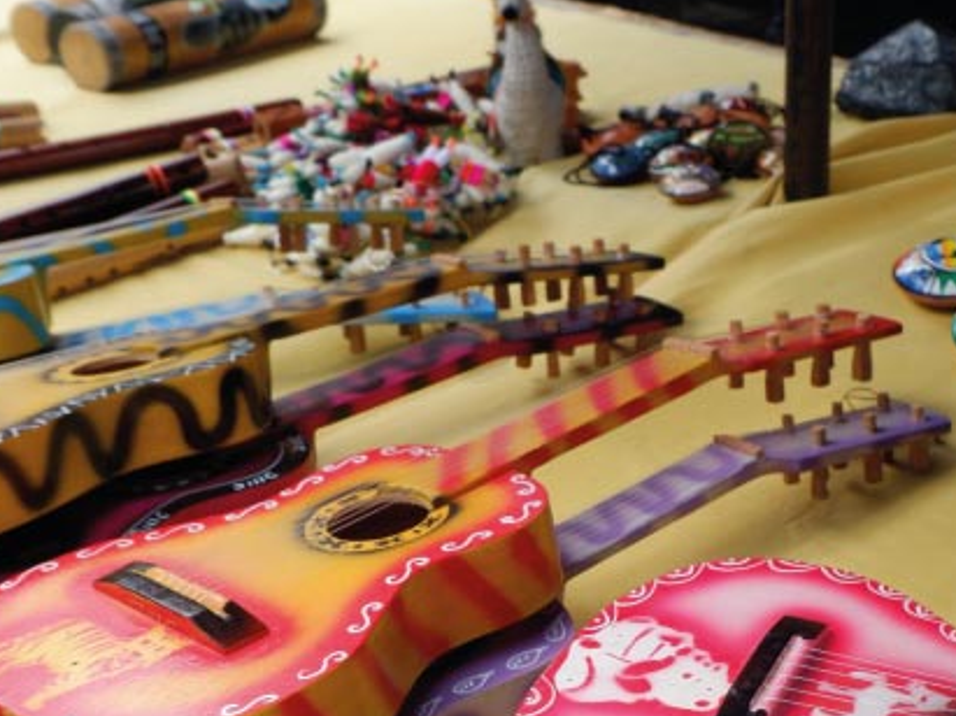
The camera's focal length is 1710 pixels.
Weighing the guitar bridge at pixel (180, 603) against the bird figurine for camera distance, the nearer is the guitar bridge.
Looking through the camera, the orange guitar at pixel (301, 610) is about 73 cm away.
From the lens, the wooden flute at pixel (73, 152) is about 148 cm away.
